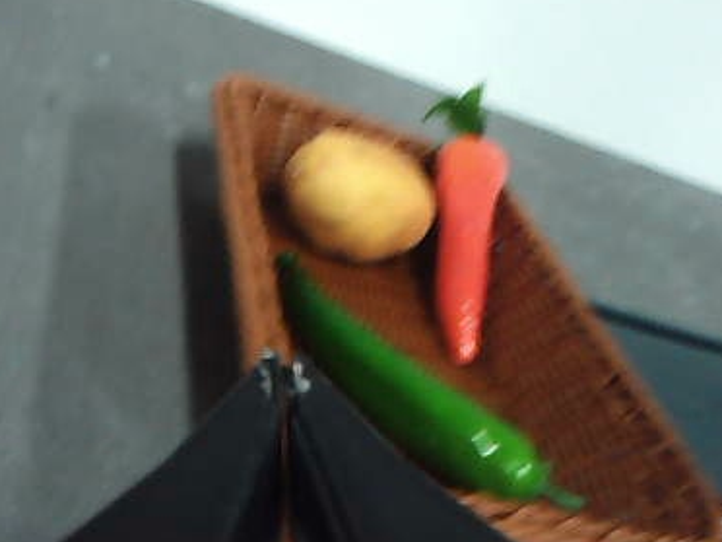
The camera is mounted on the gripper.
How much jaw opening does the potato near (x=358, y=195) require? 8.2 cm
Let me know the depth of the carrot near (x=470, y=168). 49.0 cm
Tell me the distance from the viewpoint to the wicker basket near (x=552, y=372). 41.5 cm
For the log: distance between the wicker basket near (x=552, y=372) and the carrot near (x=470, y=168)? 12.6 cm
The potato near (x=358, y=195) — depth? 43.2 cm
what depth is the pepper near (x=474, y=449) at 34.3 cm
